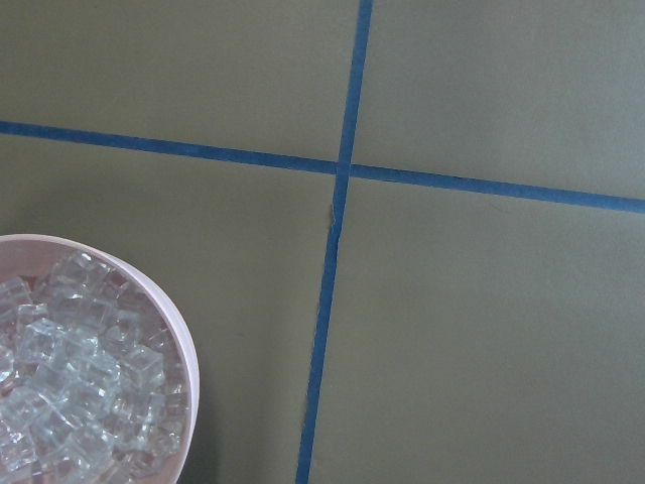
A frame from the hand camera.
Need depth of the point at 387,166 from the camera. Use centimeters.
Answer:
It's about 36.3 centimeters away.
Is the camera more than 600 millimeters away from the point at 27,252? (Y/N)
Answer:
N
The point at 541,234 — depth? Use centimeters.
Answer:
The point at 541,234 sits about 35.9 centimeters away.
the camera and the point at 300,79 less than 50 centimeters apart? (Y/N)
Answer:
Y
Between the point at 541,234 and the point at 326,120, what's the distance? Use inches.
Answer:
roughly 7.4 inches
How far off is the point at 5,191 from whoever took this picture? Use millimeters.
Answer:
375 millimeters.
